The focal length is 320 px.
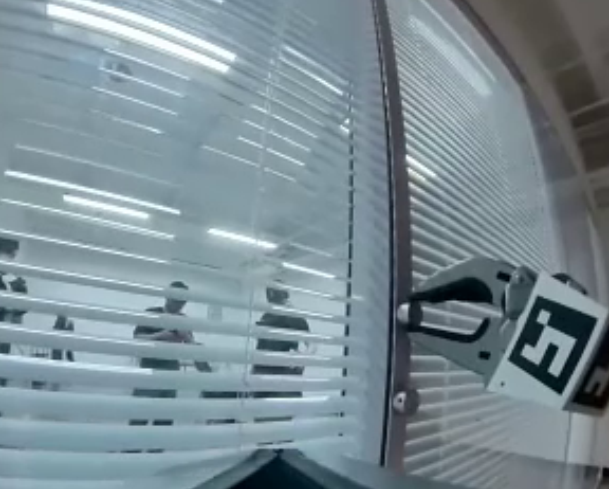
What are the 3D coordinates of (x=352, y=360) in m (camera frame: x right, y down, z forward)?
(0.049, 0.114, 0.300)

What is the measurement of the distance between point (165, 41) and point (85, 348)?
0.887 feet

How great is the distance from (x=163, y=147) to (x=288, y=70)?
0.181 metres

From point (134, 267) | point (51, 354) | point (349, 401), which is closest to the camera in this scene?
point (51, 354)

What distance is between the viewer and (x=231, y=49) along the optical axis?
30.4 cm

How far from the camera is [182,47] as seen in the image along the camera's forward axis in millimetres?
271

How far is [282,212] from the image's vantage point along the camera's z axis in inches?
11.45

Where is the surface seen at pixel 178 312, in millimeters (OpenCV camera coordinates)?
(-90, 47, 213)

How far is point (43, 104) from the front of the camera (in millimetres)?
186

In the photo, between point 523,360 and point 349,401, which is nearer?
point 523,360

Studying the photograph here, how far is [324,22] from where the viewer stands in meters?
0.412

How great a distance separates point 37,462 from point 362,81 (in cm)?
52.1

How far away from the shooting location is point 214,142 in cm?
26.6

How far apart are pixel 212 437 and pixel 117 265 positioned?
0.471 feet

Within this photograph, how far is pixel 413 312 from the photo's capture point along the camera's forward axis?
33.0 cm

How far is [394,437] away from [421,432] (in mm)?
64

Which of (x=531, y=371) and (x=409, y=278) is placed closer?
(x=531, y=371)

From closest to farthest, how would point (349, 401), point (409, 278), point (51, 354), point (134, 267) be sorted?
point (51, 354) → point (134, 267) → point (349, 401) → point (409, 278)

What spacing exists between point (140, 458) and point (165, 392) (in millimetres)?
50

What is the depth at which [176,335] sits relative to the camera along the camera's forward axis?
20.8 cm

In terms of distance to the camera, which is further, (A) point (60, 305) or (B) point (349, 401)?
(B) point (349, 401)

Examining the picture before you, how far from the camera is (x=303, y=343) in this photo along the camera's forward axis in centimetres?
27.2

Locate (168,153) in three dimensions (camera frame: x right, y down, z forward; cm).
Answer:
(-10.5, -7.4, 23.8)
